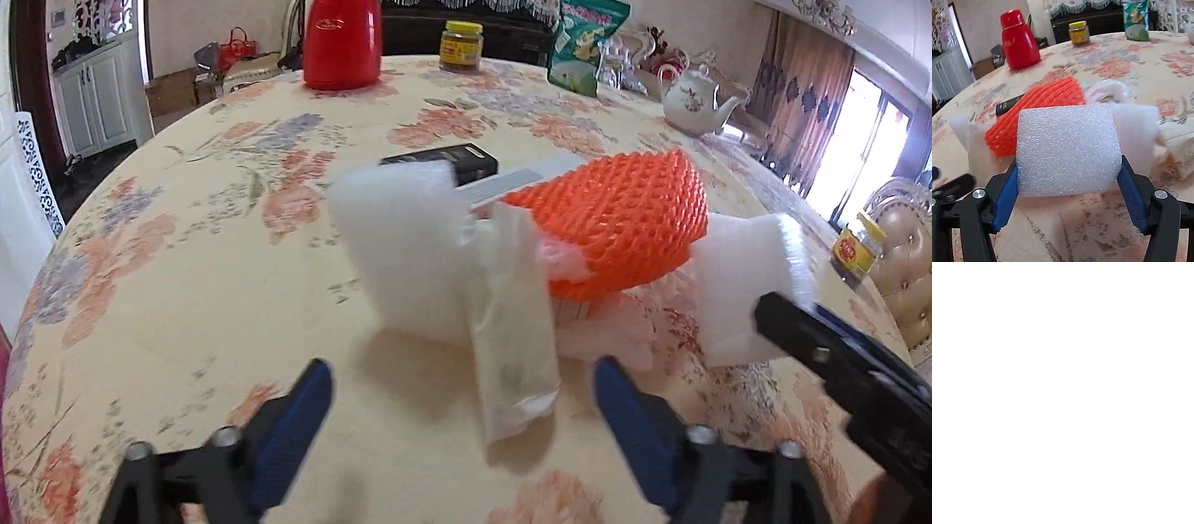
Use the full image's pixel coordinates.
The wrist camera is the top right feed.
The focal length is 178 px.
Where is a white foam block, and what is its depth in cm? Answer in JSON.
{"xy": [1067, 153], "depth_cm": 11.6}
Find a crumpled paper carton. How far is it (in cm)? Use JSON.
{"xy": [1184, 144], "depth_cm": 14.7}
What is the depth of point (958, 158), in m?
0.276
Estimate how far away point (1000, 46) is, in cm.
361.3
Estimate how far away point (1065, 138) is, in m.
0.120
